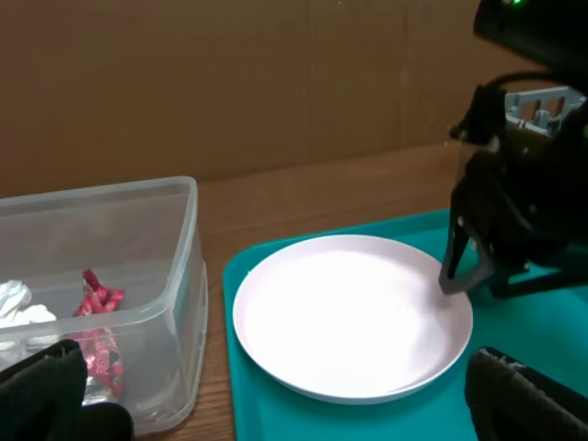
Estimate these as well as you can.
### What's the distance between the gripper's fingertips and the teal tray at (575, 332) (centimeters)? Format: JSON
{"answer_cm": 30.6}

